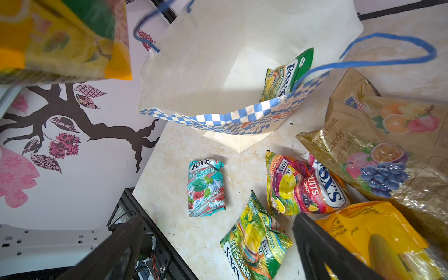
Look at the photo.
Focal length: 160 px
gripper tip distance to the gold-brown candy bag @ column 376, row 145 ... 263 millimeters.
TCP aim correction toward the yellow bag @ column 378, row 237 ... Right 201 millimeters; down 109 millimeters.
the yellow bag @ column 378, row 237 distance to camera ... 195 millimeters.
